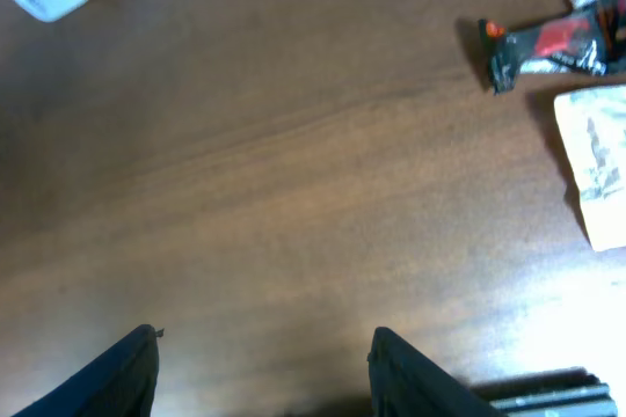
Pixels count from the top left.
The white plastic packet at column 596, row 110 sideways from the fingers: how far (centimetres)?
Maybe 31.9cm right.

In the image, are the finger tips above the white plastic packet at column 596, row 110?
No.

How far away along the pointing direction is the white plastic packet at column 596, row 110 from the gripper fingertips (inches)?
Looks like 11.6in.

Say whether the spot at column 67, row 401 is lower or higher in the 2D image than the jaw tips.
The spot at column 67, row 401 is lower in the 2D image.

